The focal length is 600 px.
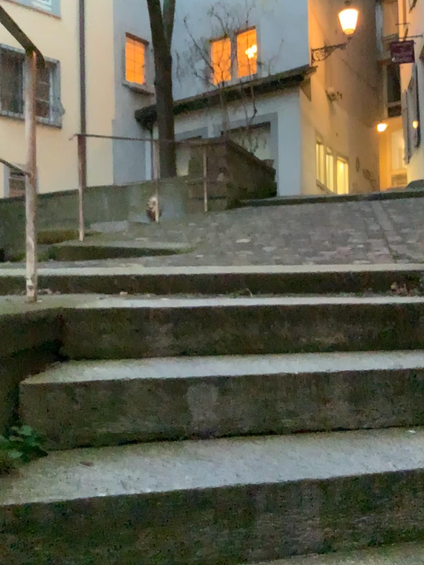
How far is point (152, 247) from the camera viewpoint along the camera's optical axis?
3.88 metres

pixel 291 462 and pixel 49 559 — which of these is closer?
pixel 49 559

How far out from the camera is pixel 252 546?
4.38 ft

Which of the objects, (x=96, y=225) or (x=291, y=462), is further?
(x=96, y=225)

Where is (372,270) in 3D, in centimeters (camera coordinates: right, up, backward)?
(73, 6, -273)

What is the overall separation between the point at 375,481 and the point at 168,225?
3.41 meters

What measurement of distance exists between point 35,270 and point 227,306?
2.87 ft

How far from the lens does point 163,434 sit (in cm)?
161

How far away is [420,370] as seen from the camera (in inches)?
72.6

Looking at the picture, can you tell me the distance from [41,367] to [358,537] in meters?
0.91

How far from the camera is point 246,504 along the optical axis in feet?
4.36

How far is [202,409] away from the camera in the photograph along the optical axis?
5.37 ft

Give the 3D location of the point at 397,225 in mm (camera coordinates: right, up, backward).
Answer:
(1245, 383, -4027)

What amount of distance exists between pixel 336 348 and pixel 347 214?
8.92 ft

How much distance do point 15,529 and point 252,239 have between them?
289 centimetres

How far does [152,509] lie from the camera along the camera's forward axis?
1272 millimetres

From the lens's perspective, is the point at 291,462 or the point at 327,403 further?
the point at 327,403

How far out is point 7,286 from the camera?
2160 millimetres

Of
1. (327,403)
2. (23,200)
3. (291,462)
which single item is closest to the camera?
(291,462)

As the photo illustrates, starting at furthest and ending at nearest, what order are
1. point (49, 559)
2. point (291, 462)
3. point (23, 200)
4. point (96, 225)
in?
1. point (96, 225)
2. point (23, 200)
3. point (291, 462)
4. point (49, 559)

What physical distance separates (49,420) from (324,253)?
2051 mm

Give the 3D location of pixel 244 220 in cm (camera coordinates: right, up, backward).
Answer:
(25, 48, -458)

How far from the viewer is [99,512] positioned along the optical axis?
124cm
